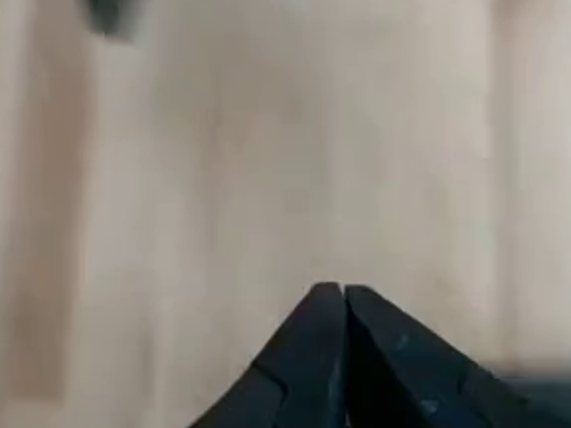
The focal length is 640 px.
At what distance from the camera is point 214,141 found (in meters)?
0.352

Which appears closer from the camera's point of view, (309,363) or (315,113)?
(309,363)

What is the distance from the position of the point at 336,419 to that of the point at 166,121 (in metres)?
0.308

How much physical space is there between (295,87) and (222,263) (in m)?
0.107

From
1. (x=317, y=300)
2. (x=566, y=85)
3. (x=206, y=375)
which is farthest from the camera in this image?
(x=566, y=85)

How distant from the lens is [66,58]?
36.0 centimetres

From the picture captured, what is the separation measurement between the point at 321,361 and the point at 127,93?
308mm

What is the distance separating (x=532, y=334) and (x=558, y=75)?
14.8cm

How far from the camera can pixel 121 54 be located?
36.1cm

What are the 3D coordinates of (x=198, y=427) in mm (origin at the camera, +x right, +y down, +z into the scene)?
(-8, 20, 61)

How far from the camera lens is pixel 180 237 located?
0.342 meters

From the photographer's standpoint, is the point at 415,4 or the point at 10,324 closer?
the point at 10,324

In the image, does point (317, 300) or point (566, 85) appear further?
point (566, 85)

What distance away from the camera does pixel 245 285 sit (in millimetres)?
338

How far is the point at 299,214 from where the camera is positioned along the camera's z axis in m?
0.346

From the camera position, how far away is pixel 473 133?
1.170ft

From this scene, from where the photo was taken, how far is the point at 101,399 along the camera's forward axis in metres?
0.326

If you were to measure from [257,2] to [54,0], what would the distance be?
11.8 cm

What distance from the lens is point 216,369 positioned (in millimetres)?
329

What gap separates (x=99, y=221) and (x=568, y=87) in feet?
0.896

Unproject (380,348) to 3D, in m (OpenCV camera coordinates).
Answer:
(0.012, 0.017, 0.079)

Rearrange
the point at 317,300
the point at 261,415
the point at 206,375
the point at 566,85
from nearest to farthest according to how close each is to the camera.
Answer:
the point at 261,415, the point at 317,300, the point at 206,375, the point at 566,85

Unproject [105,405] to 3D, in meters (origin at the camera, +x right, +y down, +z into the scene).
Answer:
(-0.091, 0.097, 0.325)
